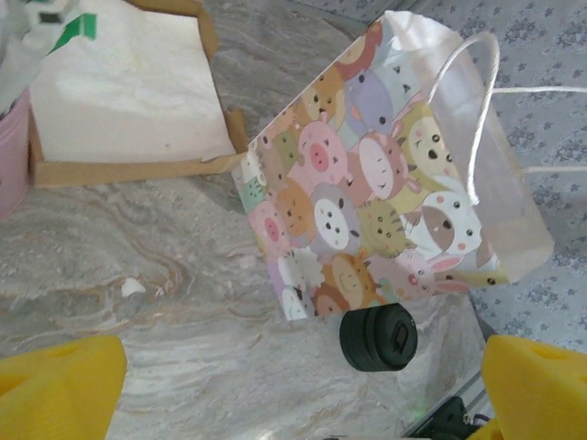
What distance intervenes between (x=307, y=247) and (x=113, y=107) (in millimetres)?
244

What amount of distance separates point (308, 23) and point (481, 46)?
33.3 cm

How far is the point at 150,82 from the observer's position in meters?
0.395

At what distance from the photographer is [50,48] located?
6.41 inches

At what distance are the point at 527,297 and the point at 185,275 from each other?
2.113 ft

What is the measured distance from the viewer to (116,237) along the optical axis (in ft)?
1.170

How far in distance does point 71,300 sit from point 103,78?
22.1 centimetres

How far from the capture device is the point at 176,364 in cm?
35.5

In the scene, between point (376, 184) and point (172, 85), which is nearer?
point (376, 184)

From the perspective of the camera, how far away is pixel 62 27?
161mm

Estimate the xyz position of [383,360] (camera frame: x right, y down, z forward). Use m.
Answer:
(0.105, 0.172, 0.438)

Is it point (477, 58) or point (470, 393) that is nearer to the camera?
point (470, 393)

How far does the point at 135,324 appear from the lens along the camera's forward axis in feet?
1.130

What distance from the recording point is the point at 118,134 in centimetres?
35.7

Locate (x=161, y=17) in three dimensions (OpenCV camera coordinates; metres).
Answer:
(-0.164, -0.244, 0.429)

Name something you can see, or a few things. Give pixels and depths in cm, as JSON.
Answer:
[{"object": "cartoon-animal paper bag", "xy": [367, 210], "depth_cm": 30.9}, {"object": "cardboard tray", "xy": [127, 171], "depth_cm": 35.1}]

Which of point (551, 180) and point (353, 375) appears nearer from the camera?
point (353, 375)

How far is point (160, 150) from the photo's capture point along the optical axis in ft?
1.244
